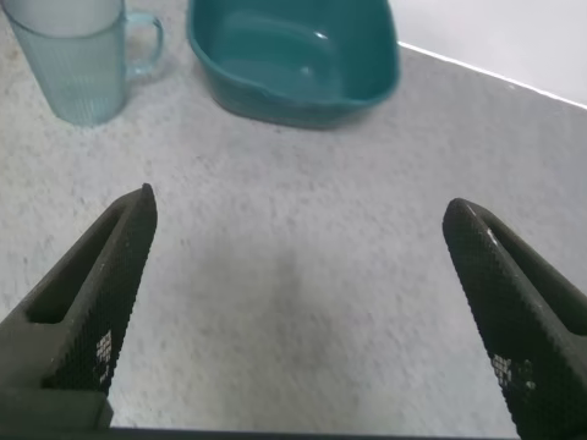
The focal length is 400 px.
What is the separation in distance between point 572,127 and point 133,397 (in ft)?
2.13

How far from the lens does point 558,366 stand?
0.253 feet

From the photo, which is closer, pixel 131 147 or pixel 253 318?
pixel 253 318

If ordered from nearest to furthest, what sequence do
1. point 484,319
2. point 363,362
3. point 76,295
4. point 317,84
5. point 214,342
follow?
1. point 76,295
2. point 484,319
3. point 214,342
4. point 363,362
5. point 317,84

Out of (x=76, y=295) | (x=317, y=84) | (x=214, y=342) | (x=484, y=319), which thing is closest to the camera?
(x=76, y=295)

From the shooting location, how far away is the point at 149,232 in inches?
4.48

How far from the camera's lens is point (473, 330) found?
1.293 ft

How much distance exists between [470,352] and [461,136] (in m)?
0.27

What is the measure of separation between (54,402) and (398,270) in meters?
0.37

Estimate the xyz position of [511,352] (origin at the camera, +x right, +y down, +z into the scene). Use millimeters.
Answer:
(49, 30, 92)

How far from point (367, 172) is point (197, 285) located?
8.69 inches

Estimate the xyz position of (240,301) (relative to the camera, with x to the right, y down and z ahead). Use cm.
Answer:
(-4.6, 6.9, 33.6)

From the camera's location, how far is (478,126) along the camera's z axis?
52.6 centimetres

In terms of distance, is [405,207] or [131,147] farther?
[405,207]

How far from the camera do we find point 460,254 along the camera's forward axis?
0.12 metres

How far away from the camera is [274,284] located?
0.35m

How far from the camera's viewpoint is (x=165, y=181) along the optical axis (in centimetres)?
36.2

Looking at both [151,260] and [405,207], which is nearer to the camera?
[151,260]

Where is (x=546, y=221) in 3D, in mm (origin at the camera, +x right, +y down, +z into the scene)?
(298, 2, 488)

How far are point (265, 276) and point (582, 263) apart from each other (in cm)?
37.9

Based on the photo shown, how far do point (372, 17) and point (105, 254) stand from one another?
447mm

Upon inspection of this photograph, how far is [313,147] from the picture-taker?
0.43 metres

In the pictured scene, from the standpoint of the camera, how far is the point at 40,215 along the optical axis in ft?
1.03
